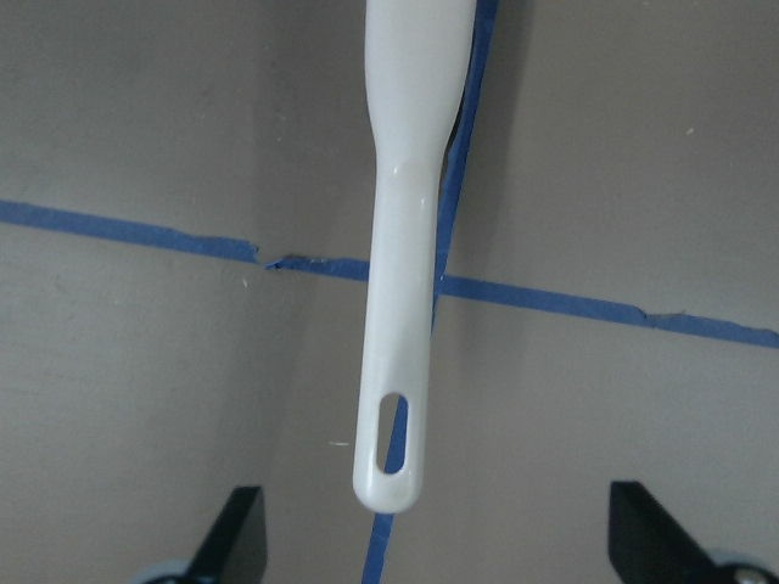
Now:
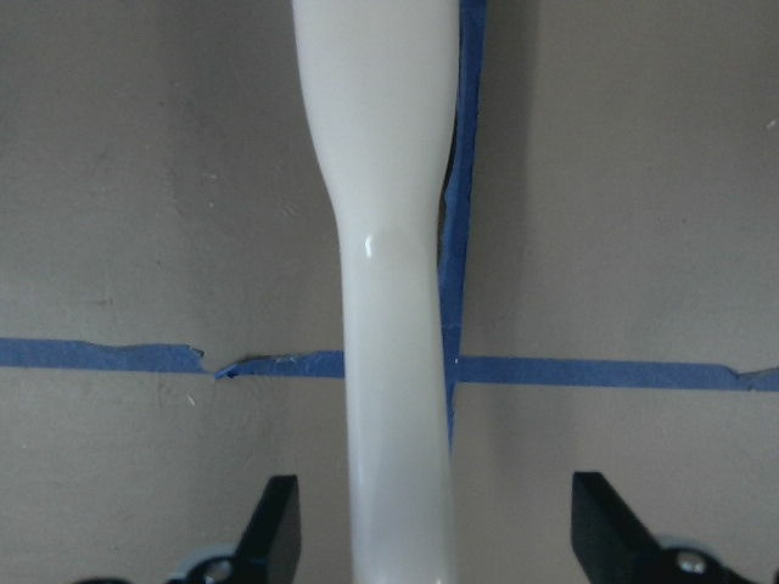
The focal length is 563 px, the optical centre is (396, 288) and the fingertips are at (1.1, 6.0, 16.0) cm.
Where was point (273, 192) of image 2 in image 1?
[325, 135]
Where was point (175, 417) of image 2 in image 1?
[231, 294]
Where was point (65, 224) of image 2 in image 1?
[171, 138]
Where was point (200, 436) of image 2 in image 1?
[247, 311]
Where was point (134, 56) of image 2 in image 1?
[239, 22]
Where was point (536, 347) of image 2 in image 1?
[500, 275]
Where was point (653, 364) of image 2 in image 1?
[584, 299]
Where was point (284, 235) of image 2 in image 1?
[328, 168]
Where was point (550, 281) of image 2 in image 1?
[517, 227]
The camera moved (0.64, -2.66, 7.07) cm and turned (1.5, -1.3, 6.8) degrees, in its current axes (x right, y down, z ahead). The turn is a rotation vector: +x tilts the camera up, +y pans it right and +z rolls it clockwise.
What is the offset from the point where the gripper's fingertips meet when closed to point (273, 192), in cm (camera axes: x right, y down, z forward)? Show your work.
Same point in image 1: (325, 135)
Lens distortion: small
Corrected for the turn = (325, 135) rotated by (-1.5, 1.3, -6.8) degrees = (322, 160)
Shift in x = 322 − 273 = 49 px
Pixels from centre = 322 − 396 = -74 px
Depth = (focal length × move right − pixels from centre × move ahead) / shift = (563 × 0.64 − (-74) × 7.07) / 49 = (360.32 − (-523.18)) / 49 = 883.5 / 49 = 18.0 cm
Right of the camera = (x − centre x) × depth / focal length = (273 − 396) × 18.0 / 563 = -3.9 cm
Down from the camera = (y − centre y) × depth / focal length = (192 − 288) × 18.0 / 563 = -3.1 cm
Offset = (right, down, depth) − fingertips = (-3.9, -3.1, 18.0) − (1.1, 6.0, 16.0) = (-5.0, -9.1, 2.0) cm
If I closed now, would that point be between the fingertips? no
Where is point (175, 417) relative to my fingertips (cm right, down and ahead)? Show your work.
Same point in image 1: (231, 294)
Lens distortion: small
Corrected for the turn = (231, 294) rotated by (-1.5, 1.3, -6.8) degrees = (247, 327)
Shift in y = 327 − 417 = -90 px
Pixels from centre = 327 − 288 = 39 px
Depth = (focal length × move down − pixels from centre × move ahead) / shift = (563 × (-2.66) − 39 × 7.07) / (-90) = (-1497.58 − 275.73) / (-90) = -1773.31 / (-90) = 19.7 cm
Right of the camera = (x − centre x) × depth / focal length = (175 − 396) × 19.7 / 563 = -7.7 cm
Down from the camera = (y − centre y) × depth / focal length = (417 − 288) × 19.7 / 563 = 4.5 cm
Offset = (right, down, depth) − fingertips = (-7.7, 4.5, 19.7) − (1.1, 6.0, 16.0) = (-8.8, -1.5, 3.7) cm
If I closed now, would that point be between the fingertips? no
